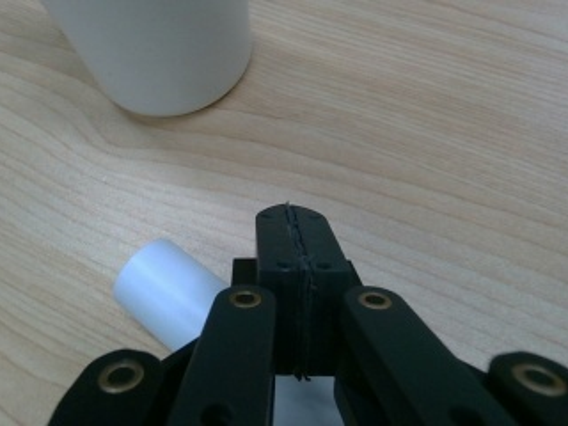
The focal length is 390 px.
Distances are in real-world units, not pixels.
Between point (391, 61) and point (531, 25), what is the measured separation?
63 mm

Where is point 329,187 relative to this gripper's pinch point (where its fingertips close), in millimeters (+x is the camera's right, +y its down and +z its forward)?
(16, -16, 32)

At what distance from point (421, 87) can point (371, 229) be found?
0.07 m

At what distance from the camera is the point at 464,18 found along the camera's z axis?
0.582 feet

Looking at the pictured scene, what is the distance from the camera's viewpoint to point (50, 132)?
161mm

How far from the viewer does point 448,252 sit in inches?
5.21

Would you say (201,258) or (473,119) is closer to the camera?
(201,258)

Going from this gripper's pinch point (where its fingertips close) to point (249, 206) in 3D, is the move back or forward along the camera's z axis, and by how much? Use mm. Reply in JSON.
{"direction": "forward", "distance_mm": 29}

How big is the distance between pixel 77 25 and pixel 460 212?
143 mm

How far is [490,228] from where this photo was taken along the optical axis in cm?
13.6

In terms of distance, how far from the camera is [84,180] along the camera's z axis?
5.90 inches

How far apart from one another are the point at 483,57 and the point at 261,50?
0.09 meters

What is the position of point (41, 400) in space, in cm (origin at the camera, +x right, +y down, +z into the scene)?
(-7.7, 5.9, 11.6)

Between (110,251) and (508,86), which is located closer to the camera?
(110,251)

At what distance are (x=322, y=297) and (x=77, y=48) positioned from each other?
0.13 meters

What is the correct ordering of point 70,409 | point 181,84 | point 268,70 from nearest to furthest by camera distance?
point 70,409, point 181,84, point 268,70

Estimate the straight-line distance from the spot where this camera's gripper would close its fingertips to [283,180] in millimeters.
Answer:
38

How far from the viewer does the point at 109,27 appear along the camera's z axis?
0.388 ft

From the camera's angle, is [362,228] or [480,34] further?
[480,34]

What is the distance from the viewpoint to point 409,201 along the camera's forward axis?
0.14 metres

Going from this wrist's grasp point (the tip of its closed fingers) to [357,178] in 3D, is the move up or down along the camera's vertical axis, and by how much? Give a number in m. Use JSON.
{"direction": "up", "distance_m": 0.019}

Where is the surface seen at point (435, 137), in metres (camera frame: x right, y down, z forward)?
(0.057, -0.029, 0.151)

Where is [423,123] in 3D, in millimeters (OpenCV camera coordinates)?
(54, -35, 155)

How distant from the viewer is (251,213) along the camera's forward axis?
0.462 feet

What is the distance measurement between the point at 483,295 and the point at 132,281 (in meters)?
0.11

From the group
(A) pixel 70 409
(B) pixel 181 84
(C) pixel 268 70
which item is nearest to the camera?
(A) pixel 70 409

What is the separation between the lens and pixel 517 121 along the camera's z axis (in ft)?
0.50
